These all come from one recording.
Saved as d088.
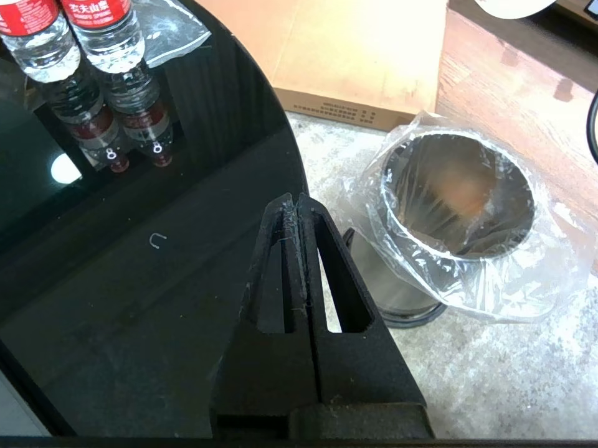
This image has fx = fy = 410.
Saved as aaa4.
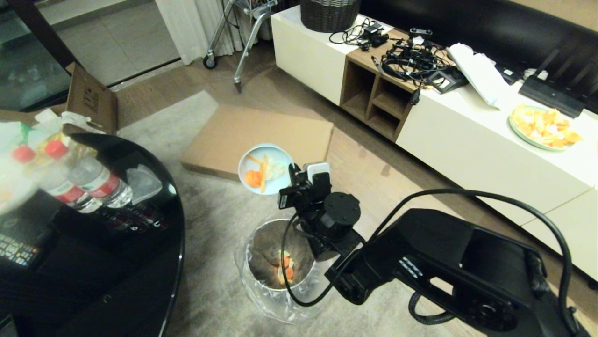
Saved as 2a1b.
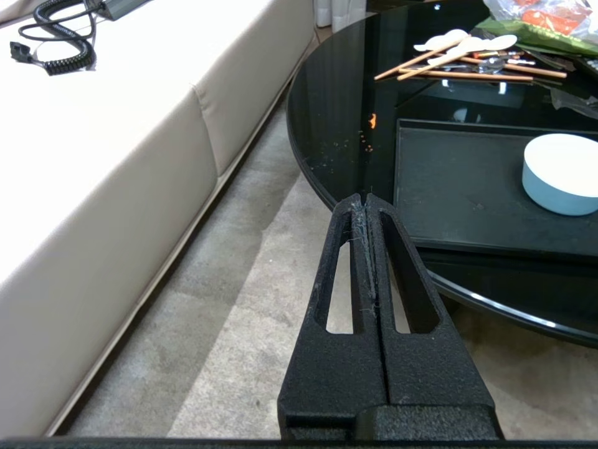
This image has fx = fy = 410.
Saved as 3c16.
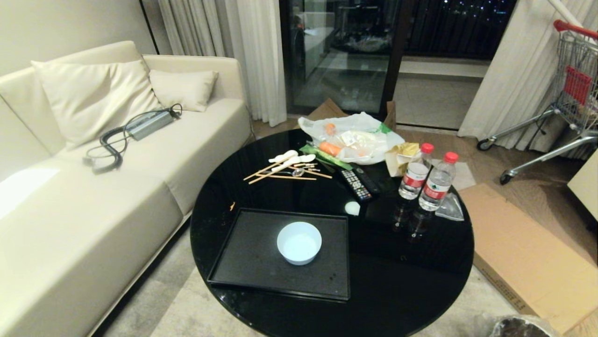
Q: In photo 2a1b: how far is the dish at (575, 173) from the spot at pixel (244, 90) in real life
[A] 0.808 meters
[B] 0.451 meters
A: [A] 0.808 meters
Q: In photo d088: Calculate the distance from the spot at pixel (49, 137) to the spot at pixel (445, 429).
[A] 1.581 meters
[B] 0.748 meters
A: [B] 0.748 meters
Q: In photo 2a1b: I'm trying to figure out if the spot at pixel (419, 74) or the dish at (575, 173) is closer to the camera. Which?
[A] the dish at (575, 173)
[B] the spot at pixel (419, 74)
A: [A] the dish at (575, 173)
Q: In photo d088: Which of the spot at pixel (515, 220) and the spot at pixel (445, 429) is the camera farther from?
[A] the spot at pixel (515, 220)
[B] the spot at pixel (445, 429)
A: [B] the spot at pixel (445, 429)
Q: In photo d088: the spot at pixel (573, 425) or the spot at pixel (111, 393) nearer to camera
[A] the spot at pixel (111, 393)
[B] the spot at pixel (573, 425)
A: [A] the spot at pixel (111, 393)
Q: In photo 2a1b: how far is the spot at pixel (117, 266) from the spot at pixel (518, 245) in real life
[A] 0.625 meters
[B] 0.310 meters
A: [A] 0.625 meters
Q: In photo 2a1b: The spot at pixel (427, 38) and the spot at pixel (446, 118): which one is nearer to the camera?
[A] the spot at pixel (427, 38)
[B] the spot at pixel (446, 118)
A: [B] the spot at pixel (446, 118)
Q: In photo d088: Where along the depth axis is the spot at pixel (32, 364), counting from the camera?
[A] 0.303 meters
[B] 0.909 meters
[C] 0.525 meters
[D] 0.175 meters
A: [A] 0.303 meters
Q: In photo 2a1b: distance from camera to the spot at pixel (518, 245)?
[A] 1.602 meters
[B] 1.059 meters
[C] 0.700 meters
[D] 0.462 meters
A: [D] 0.462 meters
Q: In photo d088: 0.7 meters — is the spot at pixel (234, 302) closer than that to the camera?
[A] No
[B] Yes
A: [B] Yes
